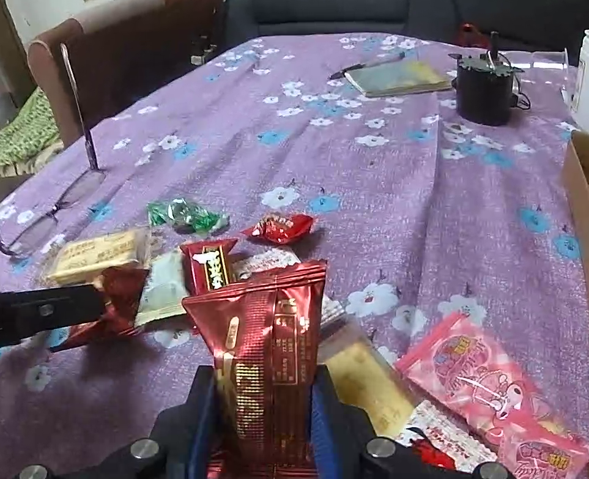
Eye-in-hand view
* **depth to the spot at (355, 355):** 15.4 cm.
* **distance from camera to the spot at (523, 140):** 28.5 cm.
* **depth reading for the spot at (547, 131):** 29.5 cm.
